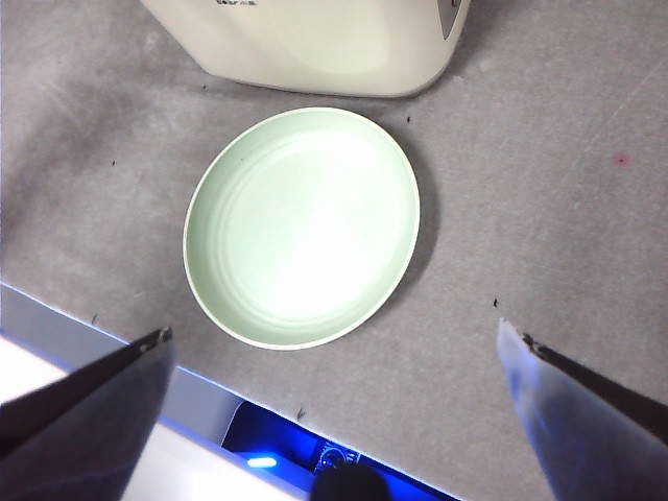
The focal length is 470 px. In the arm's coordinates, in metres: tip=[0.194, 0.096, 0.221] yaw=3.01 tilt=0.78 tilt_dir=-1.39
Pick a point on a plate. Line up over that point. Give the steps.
Plate: pixel (300, 234)
Where the gripper would land: (426, 393)
Offset right in the image ≈ -0.094 m
Offset up in the image ≈ 0.124 m
Image right, in the arm's axes = (cos(yaw), sin(yaw)) = (cos(3.01), sin(3.01)) = (-0.991, 0.131)
Image up, in the arm's axes = (-sin(yaw), cos(yaw)) = (-0.131, -0.991)
Move = offset right · image right + offset up · image up = -0.094 · (-0.991, 0.131) + 0.124 · (-0.131, -0.991) = (0.077, -0.135) m
Target = tip + move = (0.194, 0.096) + (0.077, -0.135) = (0.271, -0.039) m
Distance to move = √(0.077² + (-0.135)²) = 0.155 m
Lined up before moving (within 0.02 m)? 0.155 ≥ 0.02, so no
